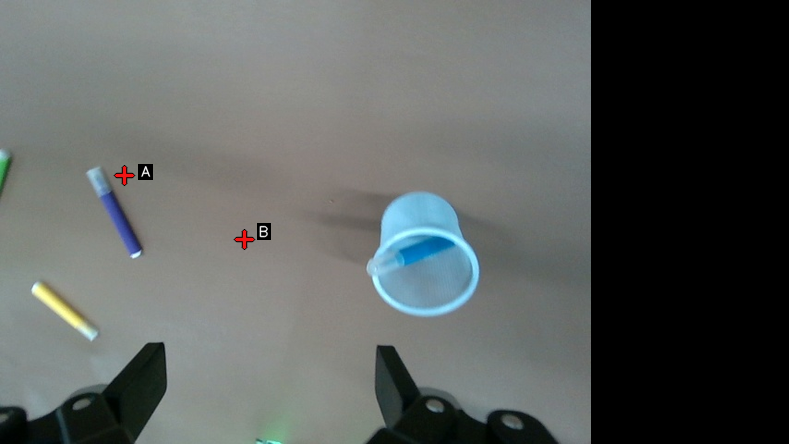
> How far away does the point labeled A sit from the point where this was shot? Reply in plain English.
The point labeled A lies at roughly 45.9 centimeters from the camera.
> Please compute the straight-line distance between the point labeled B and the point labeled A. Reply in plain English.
The point labeled A lies at a distance from the point labeled B of about 17.6 centimeters.
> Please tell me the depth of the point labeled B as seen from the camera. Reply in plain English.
The estimated depth of the point labeled B from the camera is 45.8 centimeters.
